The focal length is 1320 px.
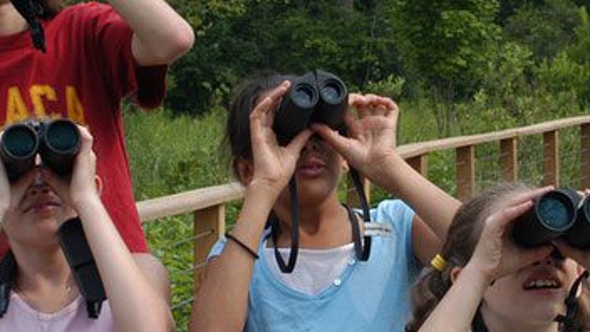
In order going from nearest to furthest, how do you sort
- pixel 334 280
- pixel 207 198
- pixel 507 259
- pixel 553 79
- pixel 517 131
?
pixel 507 259, pixel 334 280, pixel 207 198, pixel 517 131, pixel 553 79

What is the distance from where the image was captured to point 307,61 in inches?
1327

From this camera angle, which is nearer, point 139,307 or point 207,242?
point 139,307

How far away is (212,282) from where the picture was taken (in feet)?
7.13

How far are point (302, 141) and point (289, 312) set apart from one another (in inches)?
11.5

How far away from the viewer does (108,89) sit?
2.37 metres

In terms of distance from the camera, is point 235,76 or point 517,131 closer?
point 517,131

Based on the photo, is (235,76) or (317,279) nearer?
(317,279)

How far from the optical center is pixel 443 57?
15.0 meters

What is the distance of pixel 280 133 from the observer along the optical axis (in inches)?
88.1

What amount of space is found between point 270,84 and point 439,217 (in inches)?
15.3

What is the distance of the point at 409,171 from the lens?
2.34 m

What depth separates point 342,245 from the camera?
91.7 inches

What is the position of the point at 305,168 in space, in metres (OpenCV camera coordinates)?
(0.02, 0.00, 2.33)

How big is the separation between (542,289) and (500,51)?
14.9 metres

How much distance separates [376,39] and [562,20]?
15.8 feet

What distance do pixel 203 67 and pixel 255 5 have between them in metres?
2.77

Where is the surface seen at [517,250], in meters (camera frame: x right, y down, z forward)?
(0.32, 0.12, 1.88)

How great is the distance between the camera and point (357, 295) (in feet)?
7.45

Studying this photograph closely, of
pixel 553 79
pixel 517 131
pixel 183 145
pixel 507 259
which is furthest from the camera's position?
pixel 553 79

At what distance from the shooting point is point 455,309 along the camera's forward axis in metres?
1.86

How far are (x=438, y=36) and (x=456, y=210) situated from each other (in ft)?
41.9

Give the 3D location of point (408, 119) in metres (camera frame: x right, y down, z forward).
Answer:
(1.35, -0.55, 15.70)
